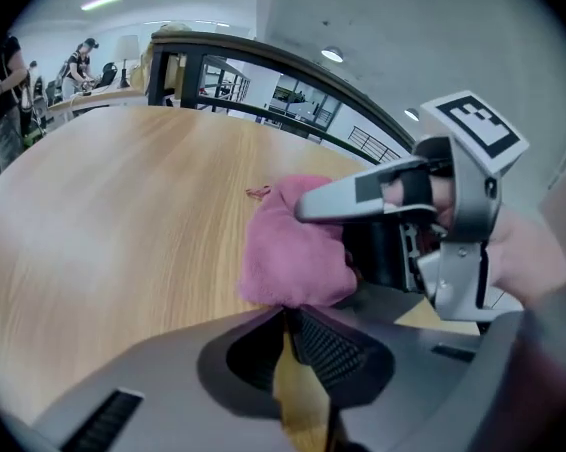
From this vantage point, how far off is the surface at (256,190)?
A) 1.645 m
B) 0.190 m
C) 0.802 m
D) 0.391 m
B) 0.190 m

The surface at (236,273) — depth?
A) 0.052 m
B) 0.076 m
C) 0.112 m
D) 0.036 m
C) 0.112 m

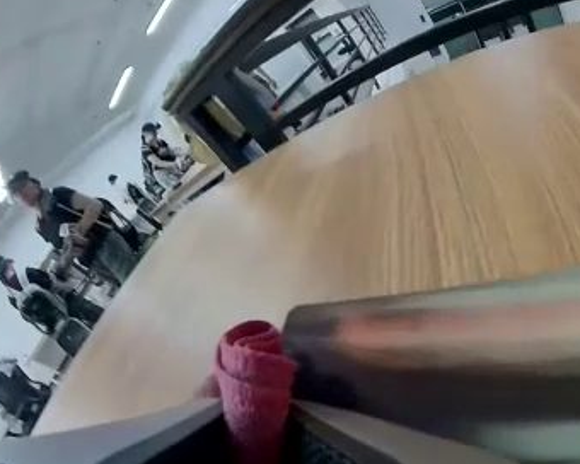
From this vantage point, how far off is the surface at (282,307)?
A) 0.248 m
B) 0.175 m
B) 0.175 m

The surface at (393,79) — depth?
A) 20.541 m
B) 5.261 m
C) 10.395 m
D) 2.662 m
D) 2.662 m

